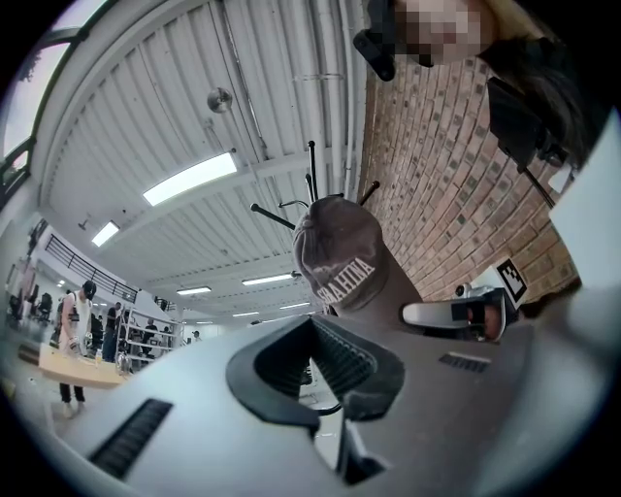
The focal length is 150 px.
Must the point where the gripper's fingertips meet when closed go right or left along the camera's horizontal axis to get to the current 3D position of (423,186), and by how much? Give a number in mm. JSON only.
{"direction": "right", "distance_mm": 625}

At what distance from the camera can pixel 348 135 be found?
1074 mm

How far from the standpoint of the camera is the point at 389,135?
793 mm

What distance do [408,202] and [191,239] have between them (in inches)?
122.99

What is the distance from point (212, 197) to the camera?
5.624 ft

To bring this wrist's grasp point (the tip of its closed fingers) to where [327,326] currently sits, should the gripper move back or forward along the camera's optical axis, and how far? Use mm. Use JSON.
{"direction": "back", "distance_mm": 21}

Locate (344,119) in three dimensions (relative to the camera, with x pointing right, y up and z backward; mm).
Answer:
(294, 1099, -1010)

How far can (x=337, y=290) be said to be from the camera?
161mm

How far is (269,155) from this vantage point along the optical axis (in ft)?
4.86

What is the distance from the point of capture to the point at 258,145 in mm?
1352

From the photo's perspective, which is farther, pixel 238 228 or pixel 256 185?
pixel 238 228

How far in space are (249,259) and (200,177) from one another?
2.23 m

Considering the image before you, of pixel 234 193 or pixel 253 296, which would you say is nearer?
pixel 234 193

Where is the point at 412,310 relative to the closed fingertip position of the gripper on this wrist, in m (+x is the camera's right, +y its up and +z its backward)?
(0.103, -0.015, -0.023)

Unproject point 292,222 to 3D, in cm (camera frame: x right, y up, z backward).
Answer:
(-30.8, 41.7, -244.5)

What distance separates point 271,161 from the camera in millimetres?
1473

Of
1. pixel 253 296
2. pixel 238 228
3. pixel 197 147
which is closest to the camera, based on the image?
pixel 197 147

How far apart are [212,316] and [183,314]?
3.293ft

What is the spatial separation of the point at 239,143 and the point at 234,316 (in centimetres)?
448.8

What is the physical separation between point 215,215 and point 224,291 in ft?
8.69

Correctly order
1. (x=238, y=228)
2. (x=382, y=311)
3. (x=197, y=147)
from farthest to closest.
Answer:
(x=238, y=228)
(x=197, y=147)
(x=382, y=311)

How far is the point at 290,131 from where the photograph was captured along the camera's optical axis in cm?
129.9

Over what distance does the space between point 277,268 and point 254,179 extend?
2205mm

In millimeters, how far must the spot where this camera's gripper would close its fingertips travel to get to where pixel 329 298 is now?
58

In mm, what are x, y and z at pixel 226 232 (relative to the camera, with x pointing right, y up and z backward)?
(-1442, 255, -2306)

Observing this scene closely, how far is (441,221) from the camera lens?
60.5 cm

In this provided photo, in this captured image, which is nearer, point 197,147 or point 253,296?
point 197,147
